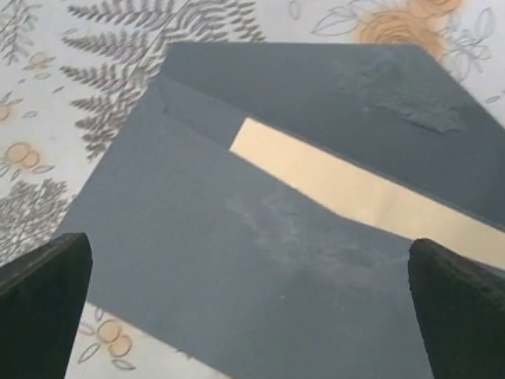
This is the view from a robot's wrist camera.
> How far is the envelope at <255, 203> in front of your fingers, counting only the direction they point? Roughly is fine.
Roughly 7 cm ahead of the tips.
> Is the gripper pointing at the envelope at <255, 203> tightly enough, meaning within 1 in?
No
